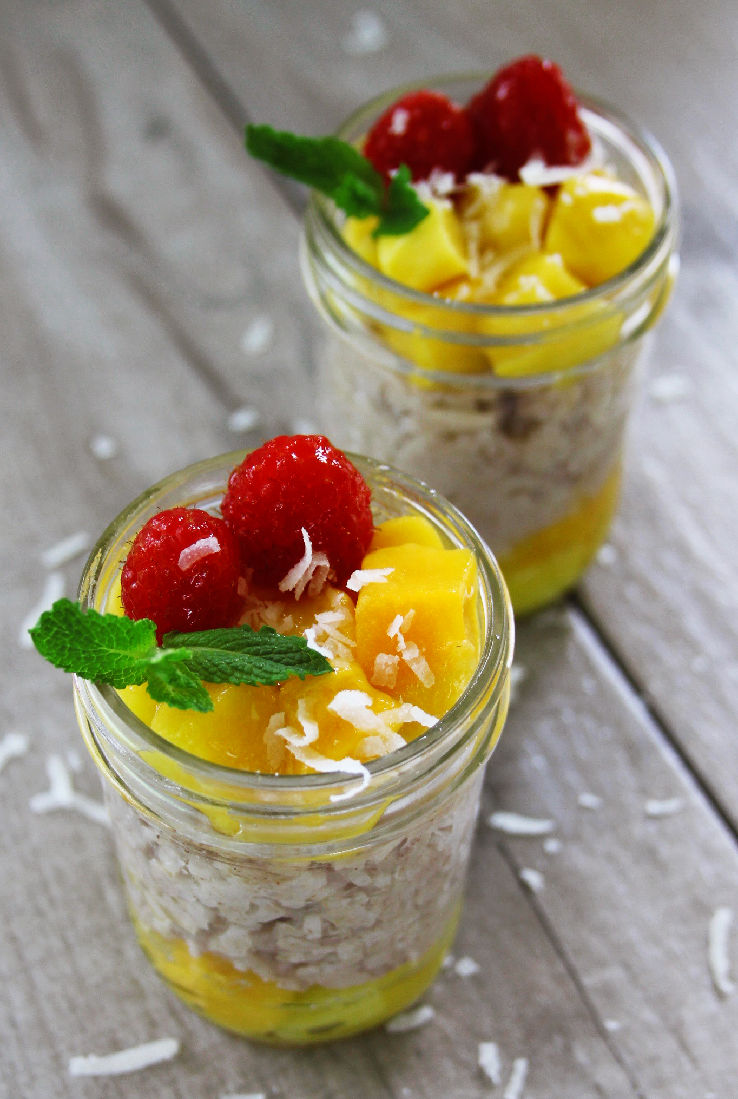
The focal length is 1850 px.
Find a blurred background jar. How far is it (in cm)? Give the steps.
Pixel: (494, 365)
Endpoints: (437, 84), (547, 603)
Size in the image = √((547 - 437)² + (603 - 84)²) = 531 px
True size ≈ 10.9 cm
Distance from the camera = focal length × true size / size in the image = 1850 × 10.9 / 531 = 38.0 cm
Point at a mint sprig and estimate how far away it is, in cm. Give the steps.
Pixel: (175, 656)
Endpoints: (34, 641), (330, 669)
Size in the image = √((330 - 34)² + (669 - 641)²) = 297 px
True size ≈ 4.6 cm
Distance from the camera = focal length × true size / size in the image = 1850 × 4.6 / 297 = 28.7 cm
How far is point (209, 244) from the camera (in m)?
0.491
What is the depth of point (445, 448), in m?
0.382
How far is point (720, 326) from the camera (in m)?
0.481
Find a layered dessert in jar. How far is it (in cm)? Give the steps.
Pixel: (292, 731)
Endpoints: (279, 441), (301, 1043)
Size in the image = √((301 - 279)² + (1043 - 441)²) = 602 px
True size ≈ 9.8 cm
Distance from the camera = focal length × true size / size in the image = 1850 × 9.8 / 602 = 30.1 cm
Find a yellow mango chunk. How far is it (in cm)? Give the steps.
Pixel: (422, 622)
Endpoints: (415, 545), (430, 715)
Size in the image = √((430 - 415)² + (715 - 545)²) = 171 px
True size ≈ 2.7 cm
Distance from the camera = focal length × true size / size in the image = 1850 × 2.7 / 171 = 29.2 cm
